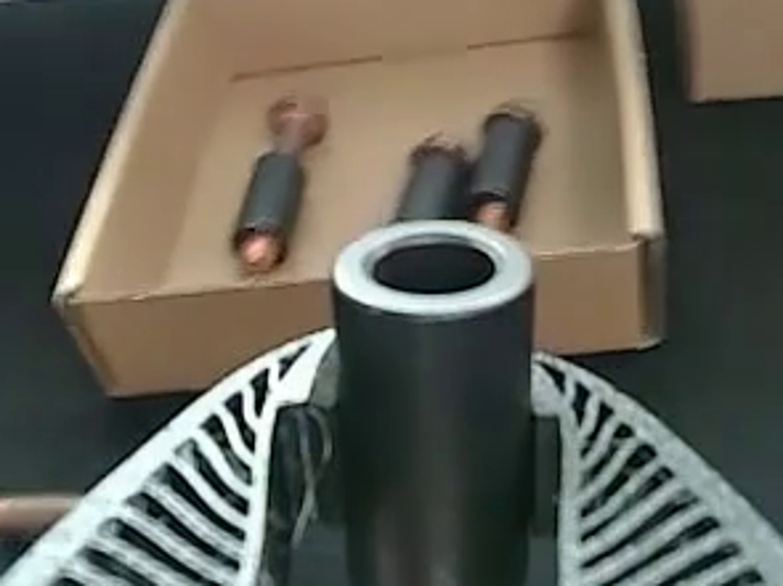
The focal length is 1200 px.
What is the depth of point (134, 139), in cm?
35.8
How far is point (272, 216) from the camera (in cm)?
35.8
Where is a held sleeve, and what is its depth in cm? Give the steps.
Location: (433, 454)
Edges: (337, 427), (531, 423)
Span in pixels = sqrt((531 - 337)**2 + (427 - 423)**2) = 194 px
True span ~ 1.9 cm
Depth = focal length * true span / span in pixels = 1200 * 1.9 / 194 = 11.8 cm
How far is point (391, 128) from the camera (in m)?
0.411
